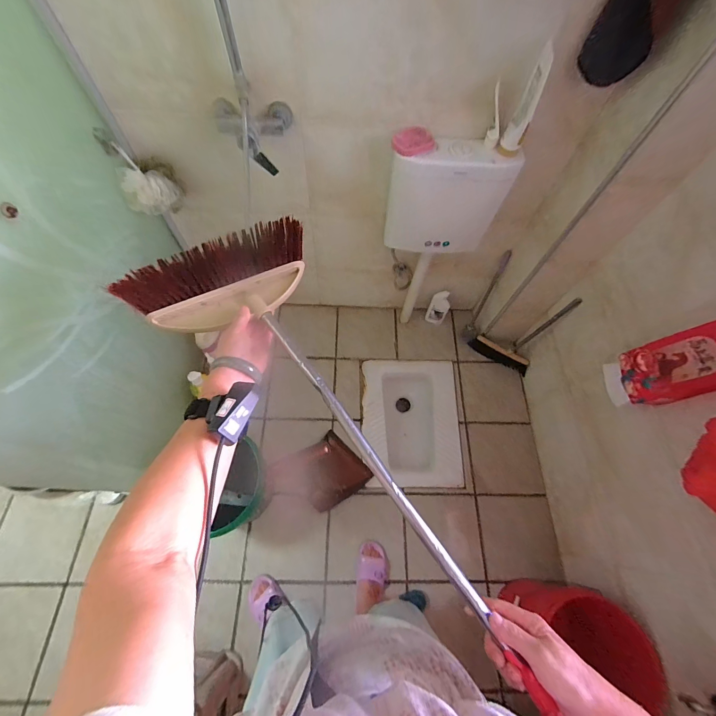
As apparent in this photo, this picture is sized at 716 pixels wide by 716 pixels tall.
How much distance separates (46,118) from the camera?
0.718 m

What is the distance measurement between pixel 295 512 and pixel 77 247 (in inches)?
43.35

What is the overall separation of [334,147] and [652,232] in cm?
94.7

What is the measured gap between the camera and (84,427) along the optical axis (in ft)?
2.778

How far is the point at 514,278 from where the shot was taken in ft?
4.374

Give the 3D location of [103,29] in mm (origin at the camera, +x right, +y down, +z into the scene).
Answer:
(-576, -743, 727)

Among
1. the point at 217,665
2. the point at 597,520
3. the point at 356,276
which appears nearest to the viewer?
the point at 217,665

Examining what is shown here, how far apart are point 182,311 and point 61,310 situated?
1.675 feet

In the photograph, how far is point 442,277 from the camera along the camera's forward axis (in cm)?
153.1

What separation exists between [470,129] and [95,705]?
1187 mm

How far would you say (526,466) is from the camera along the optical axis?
1.419 m

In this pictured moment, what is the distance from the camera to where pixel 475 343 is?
1614mm

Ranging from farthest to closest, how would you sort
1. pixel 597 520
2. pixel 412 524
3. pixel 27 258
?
pixel 597 520 > pixel 27 258 > pixel 412 524

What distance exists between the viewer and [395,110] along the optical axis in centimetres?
88.1

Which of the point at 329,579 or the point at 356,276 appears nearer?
the point at 329,579

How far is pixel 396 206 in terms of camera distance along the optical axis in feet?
3.393

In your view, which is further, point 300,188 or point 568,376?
point 568,376

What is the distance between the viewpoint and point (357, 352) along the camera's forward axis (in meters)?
1.644

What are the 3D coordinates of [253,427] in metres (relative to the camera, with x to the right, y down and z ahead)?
(-0.453, 0.300, 1.395)

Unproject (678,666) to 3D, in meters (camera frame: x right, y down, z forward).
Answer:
(0.810, 0.780, 0.813)

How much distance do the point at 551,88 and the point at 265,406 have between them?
1.473 metres

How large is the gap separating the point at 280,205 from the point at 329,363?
2.339ft

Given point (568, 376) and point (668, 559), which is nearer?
point (668, 559)
